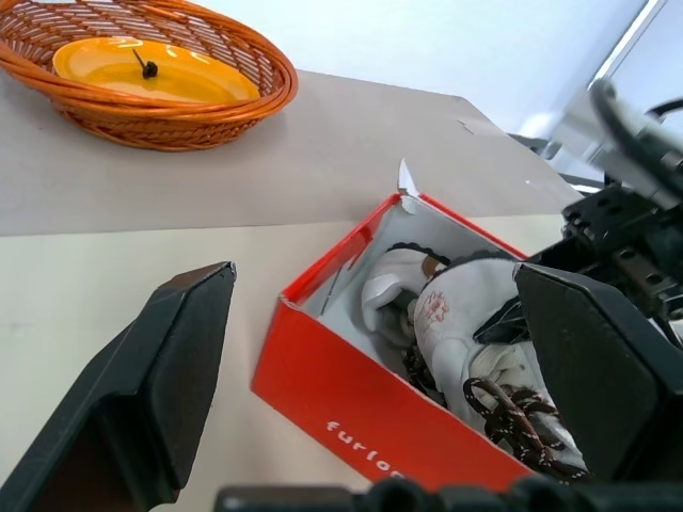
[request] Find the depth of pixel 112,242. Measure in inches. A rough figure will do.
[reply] 11 inches
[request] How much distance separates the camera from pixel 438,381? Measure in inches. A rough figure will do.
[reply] 9 inches
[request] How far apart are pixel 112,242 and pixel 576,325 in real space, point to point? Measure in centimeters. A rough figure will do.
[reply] 29 centimeters
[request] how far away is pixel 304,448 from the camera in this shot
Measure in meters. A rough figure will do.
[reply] 0.23 meters
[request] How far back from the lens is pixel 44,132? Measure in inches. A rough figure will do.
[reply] 14 inches
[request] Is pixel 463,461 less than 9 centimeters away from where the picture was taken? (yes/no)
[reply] no
